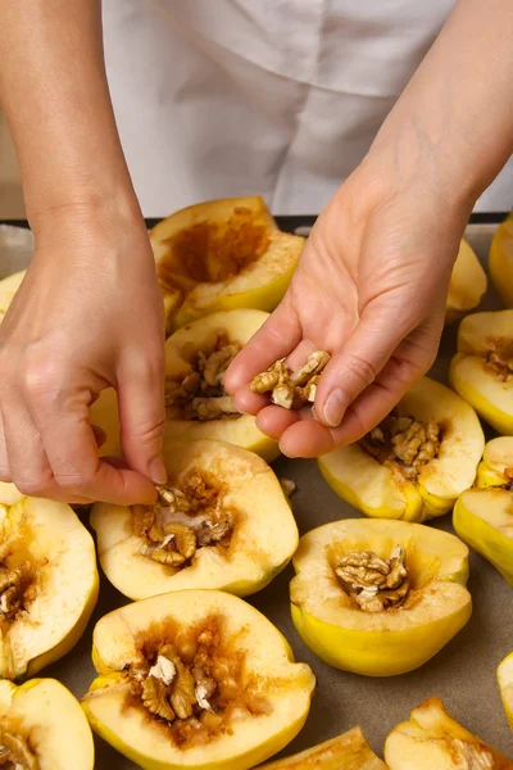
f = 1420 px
Can you tell whether the yellow quince half at pixel [199, 526] is broader than 11 cm? Write 1 for yes and 0 for no.
=> 0
At what distance from the camera does the yellow quince half at pixel [199, 526] appear?
=> The yellow quince half at pixel [199, 526] sits 66.7 cm from the camera.
